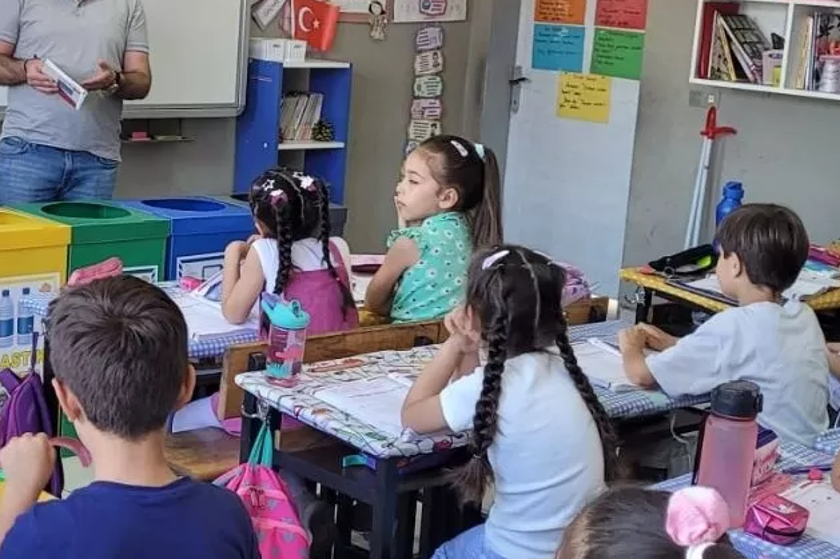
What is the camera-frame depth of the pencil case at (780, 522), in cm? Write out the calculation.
Edge pixels: (749, 508), (805, 531)
Real size parallel to the image plane: about 9.5 cm
Size in the image = sqrt((805 - 749)^2 + (531 - 508)^2) = 61 px
Focal length: about 1570 px
Depth = focal length * real size / size in the image = 1570 * 9.5 / 61 = 244.5 cm
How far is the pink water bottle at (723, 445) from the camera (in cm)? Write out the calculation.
Edge pixels: (752, 382), (730, 526)
Real size parallel to the image plane: about 22.9 cm
Size in the image = sqrt((752 - 730)^2 + (526 - 382)^2) = 146 px
Depth = focal length * real size / size in the image = 1570 * 22.9 / 146 = 246.3 cm
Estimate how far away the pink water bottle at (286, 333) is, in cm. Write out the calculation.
Edge pixels: (281, 296), (285, 381)
Real size parallel to the image plane: about 17.4 cm
Size in the image = sqrt((285 - 281)^2 + (381 - 296)^2) = 85 px
Depth = focal length * real size / size in the image = 1570 * 17.4 / 85 = 321.4 cm
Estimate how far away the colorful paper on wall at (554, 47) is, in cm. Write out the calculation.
Edge pixels: (531, 47), (584, 47)
Real size parallel to the image plane: about 25.6 cm
Size in the image = 584 - 531 = 53 px
Depth = focal length * real size / size in the image = 1570 * 25.6 / 53 = 758.3 cm
